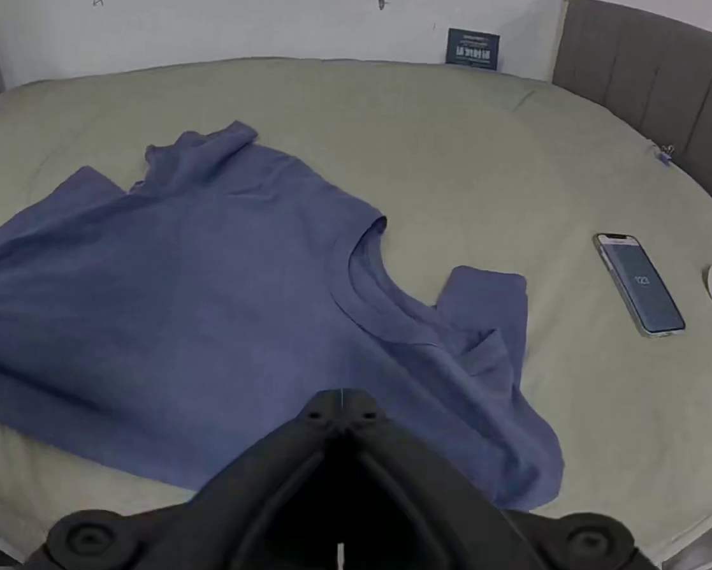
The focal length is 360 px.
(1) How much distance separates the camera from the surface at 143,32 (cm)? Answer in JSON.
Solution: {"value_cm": 86.1}
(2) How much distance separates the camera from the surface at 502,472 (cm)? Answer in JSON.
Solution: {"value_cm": 19.5}
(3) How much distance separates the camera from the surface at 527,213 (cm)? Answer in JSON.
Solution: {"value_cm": 39.4}
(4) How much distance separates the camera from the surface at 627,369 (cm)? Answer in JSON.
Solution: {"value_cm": 25.6}
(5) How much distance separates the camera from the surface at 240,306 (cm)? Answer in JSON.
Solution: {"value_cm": 27.8}
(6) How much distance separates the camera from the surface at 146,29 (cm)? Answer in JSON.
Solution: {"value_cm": 85.4}
